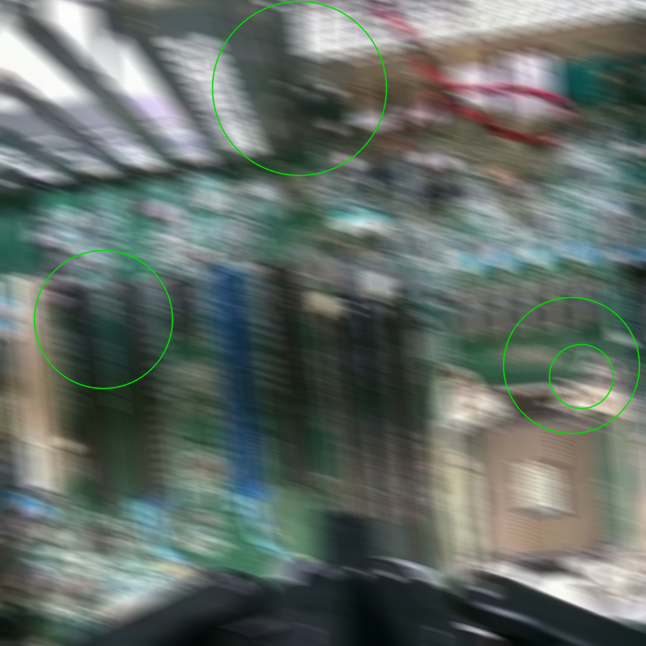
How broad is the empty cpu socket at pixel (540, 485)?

Best guess: 4.7 centimeters.

